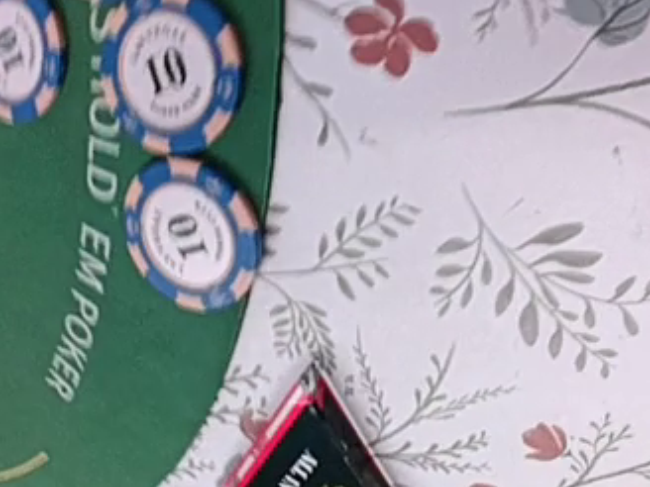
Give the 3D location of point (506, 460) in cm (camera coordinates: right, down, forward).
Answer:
(4.6, 5.6, 16.3)

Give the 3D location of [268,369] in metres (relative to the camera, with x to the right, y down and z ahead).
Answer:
(-0.015, 0.034, 0.179)

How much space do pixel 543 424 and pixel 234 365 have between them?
83 millimetres

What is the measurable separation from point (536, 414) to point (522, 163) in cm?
6.3

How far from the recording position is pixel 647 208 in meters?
0.128

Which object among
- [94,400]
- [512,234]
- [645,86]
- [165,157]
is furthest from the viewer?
[94,400]

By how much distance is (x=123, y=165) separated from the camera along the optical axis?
170 mm

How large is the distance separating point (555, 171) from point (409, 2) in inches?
1.80

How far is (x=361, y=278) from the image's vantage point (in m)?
0.158

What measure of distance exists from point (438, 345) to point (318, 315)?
0.101 ft

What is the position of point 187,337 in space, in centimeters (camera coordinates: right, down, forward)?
(-3.8, 2.6, 18.2)

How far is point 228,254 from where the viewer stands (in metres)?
0.164

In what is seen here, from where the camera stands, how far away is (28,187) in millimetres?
185

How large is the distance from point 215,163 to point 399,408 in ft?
0.251

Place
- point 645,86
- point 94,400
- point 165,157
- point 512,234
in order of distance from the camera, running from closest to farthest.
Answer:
point 645,86
point 512,234
point 165,157
point 94,400

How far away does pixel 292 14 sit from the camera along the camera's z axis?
14.1 centimetres

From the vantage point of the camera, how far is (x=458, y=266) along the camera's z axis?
148 millimetres

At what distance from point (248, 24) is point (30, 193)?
8.8 cm

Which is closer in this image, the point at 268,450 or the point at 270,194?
the point at 270,194

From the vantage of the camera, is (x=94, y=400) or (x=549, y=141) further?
(x=94, y=400)

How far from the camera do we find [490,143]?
0.444 feet

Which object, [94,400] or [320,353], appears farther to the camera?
[94,400]

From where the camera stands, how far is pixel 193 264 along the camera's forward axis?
17.0 centimetres
